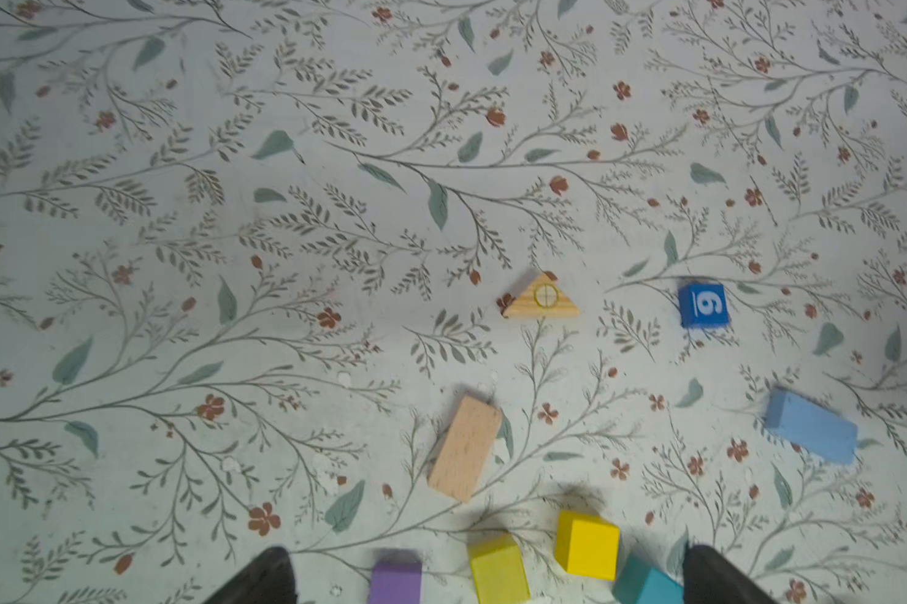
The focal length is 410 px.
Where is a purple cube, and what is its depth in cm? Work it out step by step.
Position in the image: (394, 597)
Opposite edges: (369, 593), (420, 595)
Apparent size = √((420 − 369)² + (595 − 593)²) = 51 px
Physical size ≈ 3.0 cm
Distance = focal length × physical size / apparent size = 410 × 3.0 / 51 = 24.1 cm
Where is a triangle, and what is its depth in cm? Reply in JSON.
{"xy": [541, 301], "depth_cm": 29.9}
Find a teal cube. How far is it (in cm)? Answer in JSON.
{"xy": [647, 592], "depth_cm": 25.3}
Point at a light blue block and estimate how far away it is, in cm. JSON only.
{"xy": [799, 421], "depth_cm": 30.3}
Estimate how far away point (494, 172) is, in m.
0.332
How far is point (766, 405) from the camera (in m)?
0.319
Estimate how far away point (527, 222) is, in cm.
32.6
